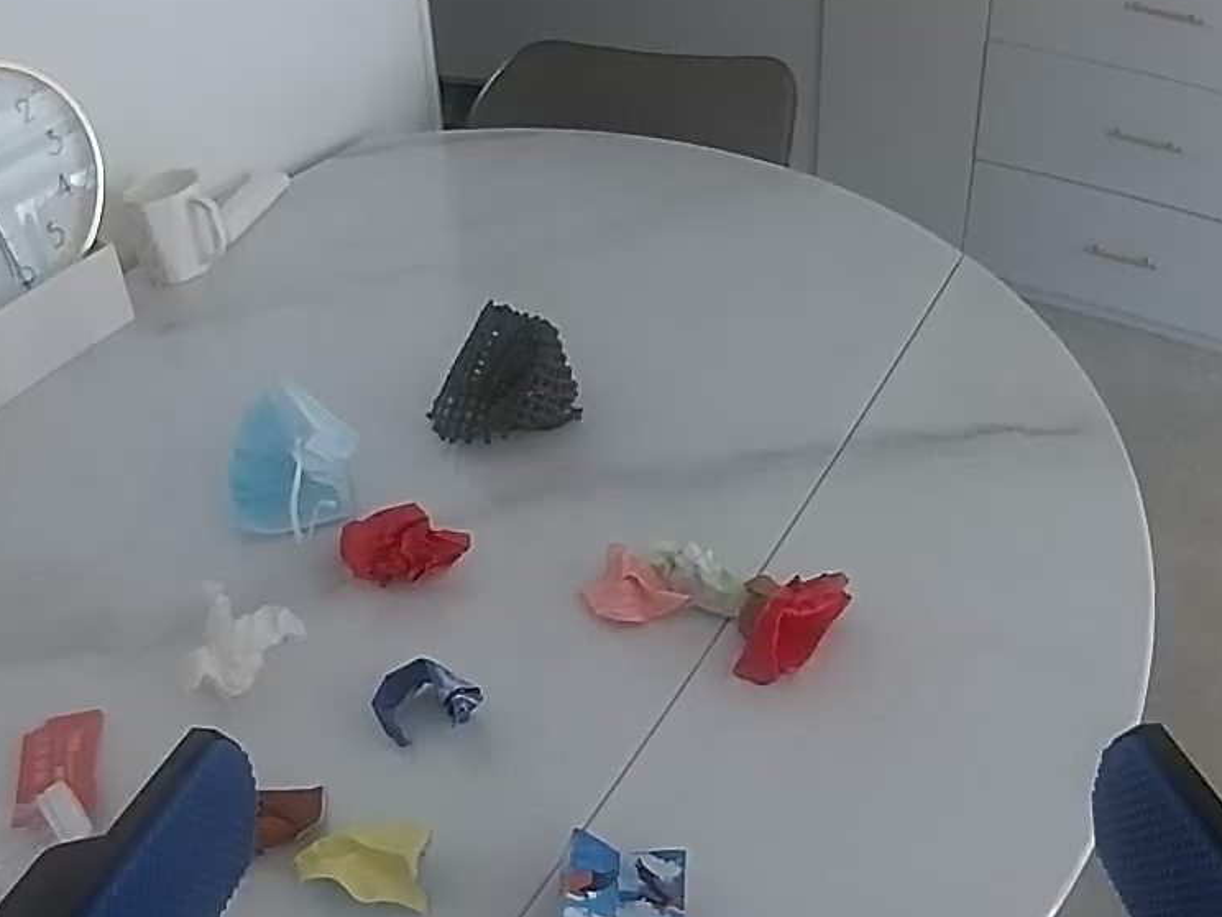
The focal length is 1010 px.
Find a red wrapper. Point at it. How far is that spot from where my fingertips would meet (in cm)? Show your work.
Where the fingertips would meet: at (689, 726), depth ≈ 12.9 cm
Red wrapper: at (388, 546), depth ≈ 58.3 cm
Ahead = object depth − fingertip depth = 58.3 − 12.9 = 45.4 cm
Right of the fingertips ≈ -17.5 cm
Down from the fingertips ≈ 2.2 cm
Distance = √(ahead² + right² + down²) = √(45.4² + (-17.5)² + 2.2²) = 48.7 cm
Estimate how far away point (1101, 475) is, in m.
0.68
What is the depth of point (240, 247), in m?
0.95
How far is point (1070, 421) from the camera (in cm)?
72.6
